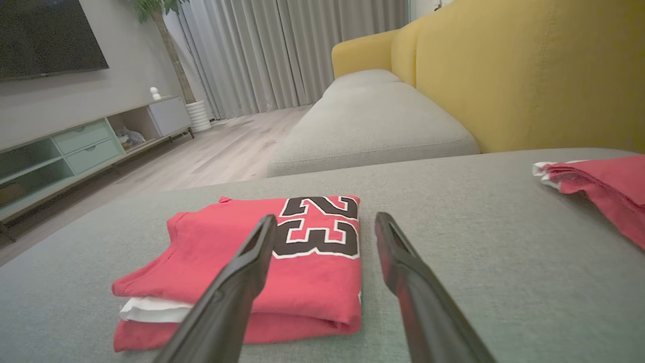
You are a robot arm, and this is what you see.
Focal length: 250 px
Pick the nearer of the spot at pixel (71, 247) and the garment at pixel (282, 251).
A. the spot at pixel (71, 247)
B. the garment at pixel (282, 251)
B

